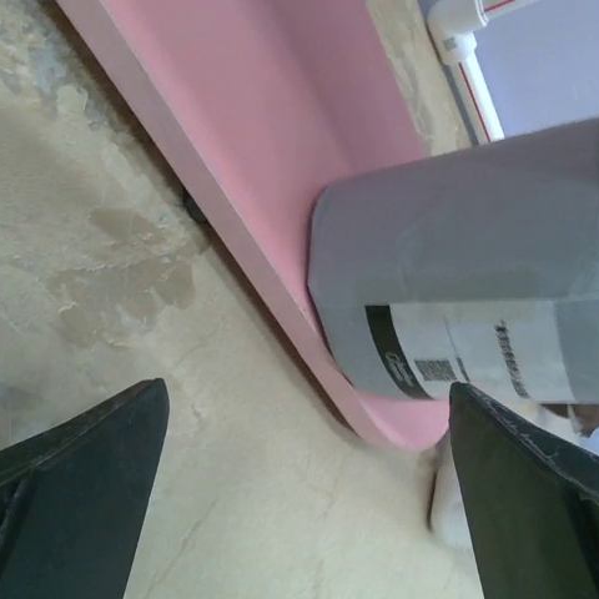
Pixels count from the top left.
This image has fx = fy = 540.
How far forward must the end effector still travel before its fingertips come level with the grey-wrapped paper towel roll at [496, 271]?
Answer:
That'd be 4.4 centimetres.
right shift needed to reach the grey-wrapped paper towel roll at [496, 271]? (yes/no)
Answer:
yes
